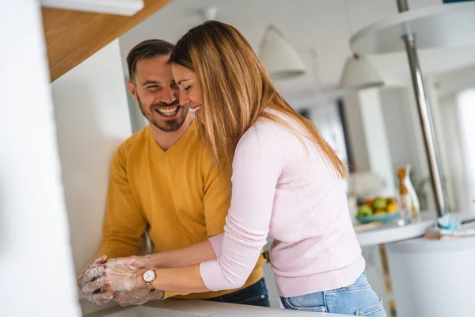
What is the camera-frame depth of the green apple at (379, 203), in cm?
282.0
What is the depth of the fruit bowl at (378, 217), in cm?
273.2
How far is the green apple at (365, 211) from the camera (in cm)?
282.4
